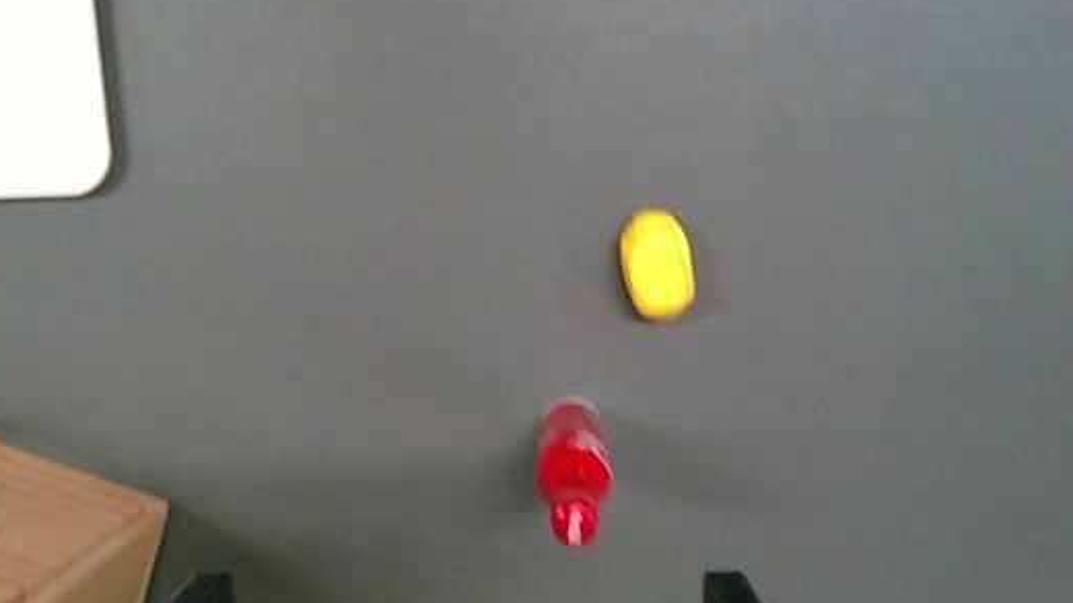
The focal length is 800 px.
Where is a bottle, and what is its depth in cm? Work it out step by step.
Pixel: (575, 478)
Edges: (536, 472), (610, 472)
Size in pixels = 610 − 536 = 74 px
Physical size ≈ 4.8 cm
Distance from the camera = focal length × physical size ÷ size in pixels = 800 × 4.8 ÷ 74 = 51.9 cm
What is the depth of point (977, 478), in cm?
64.8
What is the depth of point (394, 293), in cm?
64.0
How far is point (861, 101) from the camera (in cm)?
60.1
